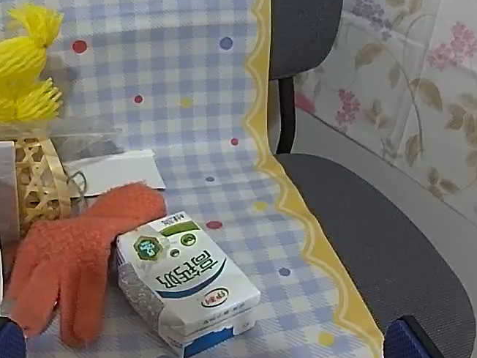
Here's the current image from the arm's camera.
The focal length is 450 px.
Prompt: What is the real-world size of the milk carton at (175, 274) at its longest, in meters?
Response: Approx. 0.112 meters.

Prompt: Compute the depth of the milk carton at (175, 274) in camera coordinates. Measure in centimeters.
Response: Approx. 33.3 centimeters.

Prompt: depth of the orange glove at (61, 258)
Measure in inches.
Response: Approx. 12.7 inches.

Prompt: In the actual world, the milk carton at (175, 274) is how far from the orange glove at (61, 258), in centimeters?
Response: Approx. 8.6 centimeters.

